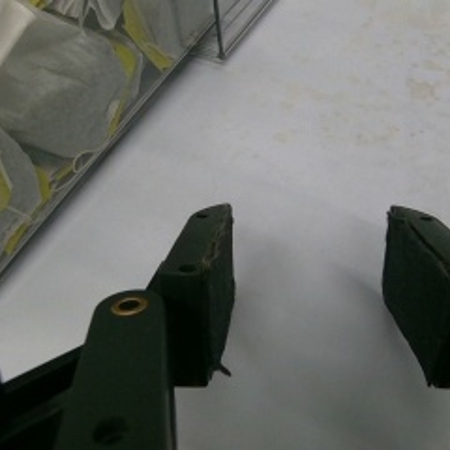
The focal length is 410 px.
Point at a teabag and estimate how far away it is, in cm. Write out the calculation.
Pixel: (49, 98)
Endpoints: (26, 144), (98, 36)
Span in the image = √((98 - 26)² + (144 - 36)²) = 130 px
Real span ≈ 3.7 cm
Distance = focal length × real span / span in the image = 410 × 3.7 / 130 = 11.7 cm
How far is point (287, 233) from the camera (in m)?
0.124
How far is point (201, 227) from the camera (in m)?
0.086
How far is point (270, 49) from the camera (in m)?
0.171
